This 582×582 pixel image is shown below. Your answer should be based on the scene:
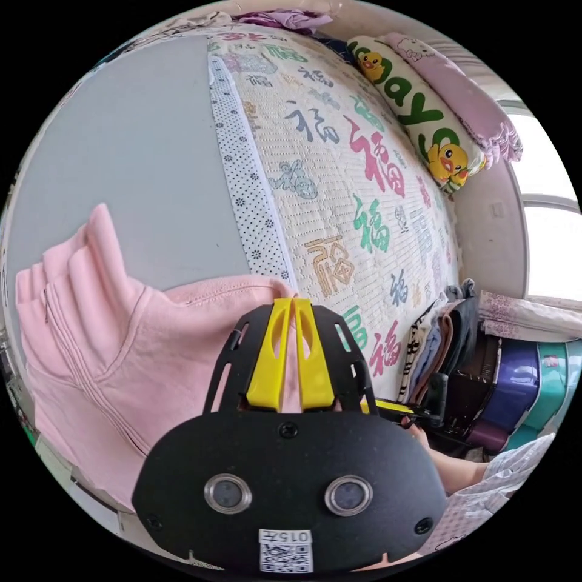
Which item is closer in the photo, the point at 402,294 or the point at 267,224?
the point at 267,224

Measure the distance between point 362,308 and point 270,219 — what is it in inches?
7.69

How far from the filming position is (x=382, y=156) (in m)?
0.304

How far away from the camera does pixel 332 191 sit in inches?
8.95

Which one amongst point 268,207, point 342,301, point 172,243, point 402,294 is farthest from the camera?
point 402,294

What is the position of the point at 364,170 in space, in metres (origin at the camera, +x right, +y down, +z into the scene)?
(0.143, -0.253, 0.266)

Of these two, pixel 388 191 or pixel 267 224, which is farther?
pixel 388 191

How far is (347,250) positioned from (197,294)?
0.685 feet

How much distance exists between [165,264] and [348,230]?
0.246m

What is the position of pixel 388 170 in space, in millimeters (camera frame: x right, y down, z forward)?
(235, -314, 311)

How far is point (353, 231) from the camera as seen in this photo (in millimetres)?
249

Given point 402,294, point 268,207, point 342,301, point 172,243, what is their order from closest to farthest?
point 172,243 < point 268,207 < point 342,301 < point 402,294

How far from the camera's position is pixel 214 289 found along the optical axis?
15.2 cm

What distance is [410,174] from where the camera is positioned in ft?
1.247

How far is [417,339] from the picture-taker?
13.75 inches

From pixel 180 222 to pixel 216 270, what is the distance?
6.3 cm

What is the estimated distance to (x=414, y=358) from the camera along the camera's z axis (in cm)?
36.0

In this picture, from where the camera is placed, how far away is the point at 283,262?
0.195 m

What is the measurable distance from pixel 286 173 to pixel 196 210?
0.412 feet

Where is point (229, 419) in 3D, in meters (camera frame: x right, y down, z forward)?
(-0.022, 0.042, 0.048)

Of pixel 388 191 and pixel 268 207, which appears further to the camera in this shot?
pixel 388 191

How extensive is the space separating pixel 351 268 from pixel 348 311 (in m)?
0.067

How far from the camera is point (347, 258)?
0.244 meters
